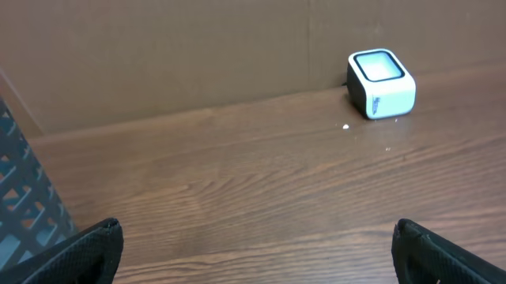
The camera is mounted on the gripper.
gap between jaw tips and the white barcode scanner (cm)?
42.9

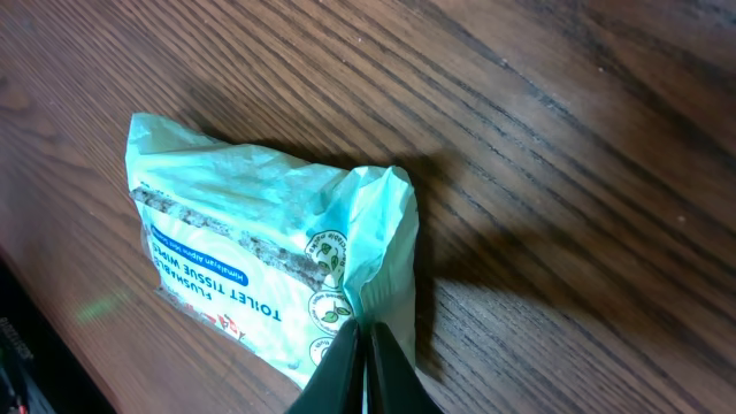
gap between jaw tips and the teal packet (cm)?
3.6

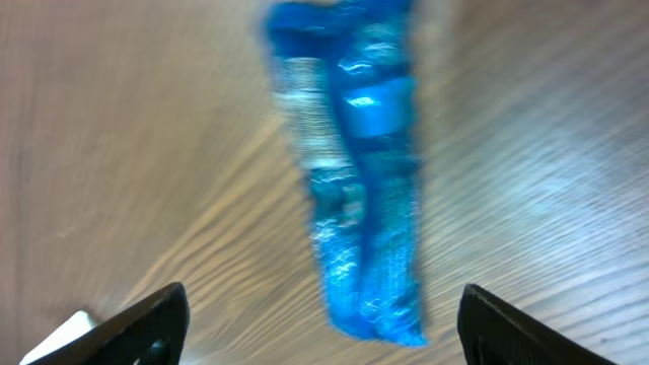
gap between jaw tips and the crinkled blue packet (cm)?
9.0

